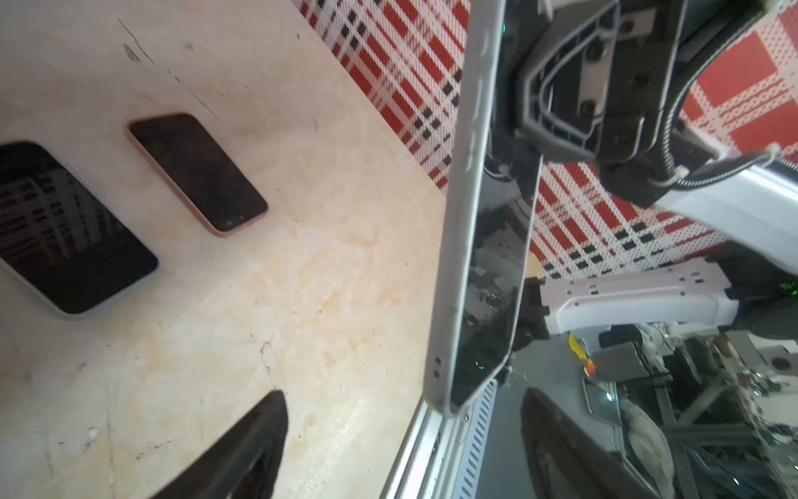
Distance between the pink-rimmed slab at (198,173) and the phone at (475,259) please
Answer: around 362mm
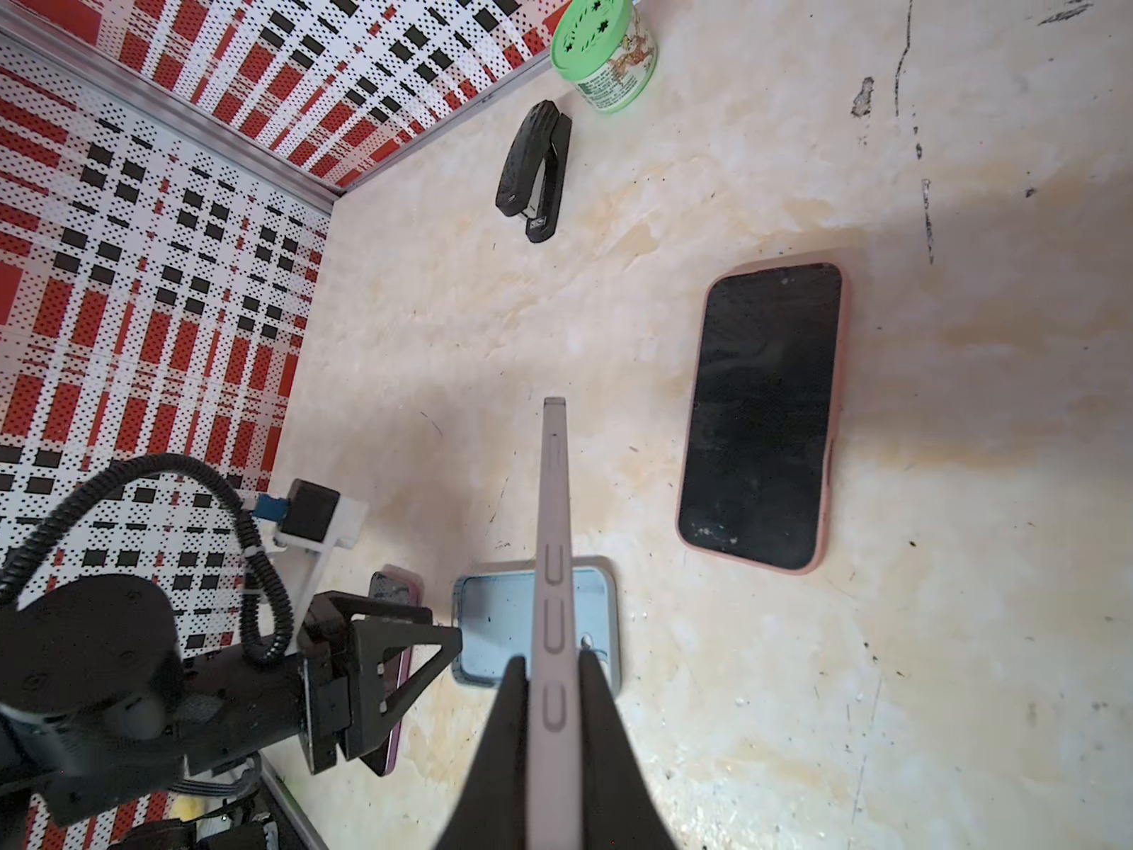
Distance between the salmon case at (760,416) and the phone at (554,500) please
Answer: around 173mm
